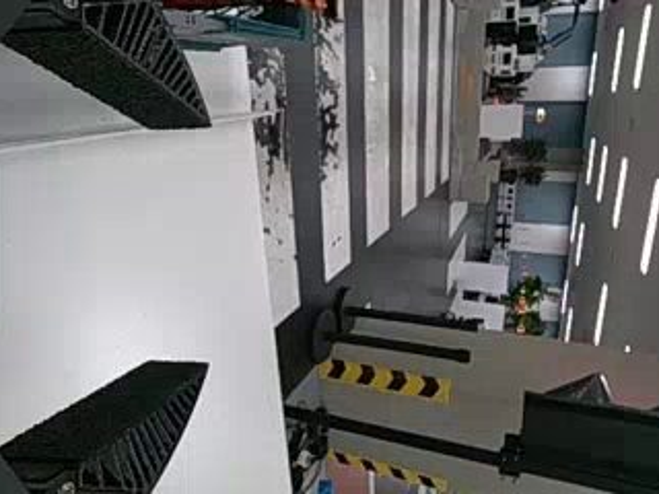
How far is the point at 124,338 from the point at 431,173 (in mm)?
5008

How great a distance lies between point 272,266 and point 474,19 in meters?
5.991

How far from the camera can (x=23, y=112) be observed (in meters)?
0.354

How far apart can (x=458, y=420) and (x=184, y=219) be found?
7.802 feet

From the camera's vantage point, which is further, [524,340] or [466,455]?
[524,340]

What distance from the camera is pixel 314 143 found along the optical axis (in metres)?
2.432

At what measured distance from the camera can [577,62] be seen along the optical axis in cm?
1273.6

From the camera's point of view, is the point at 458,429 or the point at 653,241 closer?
the point at 458,429

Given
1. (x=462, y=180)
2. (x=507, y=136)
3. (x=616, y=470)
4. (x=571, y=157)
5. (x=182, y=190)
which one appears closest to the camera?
(x=182, y=190)

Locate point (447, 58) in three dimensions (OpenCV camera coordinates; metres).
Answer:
(1.488, -2.367, 5.461)

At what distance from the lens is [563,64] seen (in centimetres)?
1293.8

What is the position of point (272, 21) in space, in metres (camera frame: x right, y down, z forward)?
(-0.051, -0.206, 0.411)

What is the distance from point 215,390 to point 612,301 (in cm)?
822.1

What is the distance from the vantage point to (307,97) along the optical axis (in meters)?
2.321

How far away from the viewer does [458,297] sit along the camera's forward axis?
7724mm

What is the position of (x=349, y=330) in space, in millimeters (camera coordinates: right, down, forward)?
(144, 585, 3141)

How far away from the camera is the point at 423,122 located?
4.589 metres

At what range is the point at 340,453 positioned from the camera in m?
2.839

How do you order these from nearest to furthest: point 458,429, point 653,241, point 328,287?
point 458,429 < point 328,287 < point 653,241

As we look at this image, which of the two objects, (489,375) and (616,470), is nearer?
(616,470)

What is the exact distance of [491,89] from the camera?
9215 millimetres

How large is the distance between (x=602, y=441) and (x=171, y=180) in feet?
5.448

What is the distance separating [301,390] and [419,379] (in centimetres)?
67.0
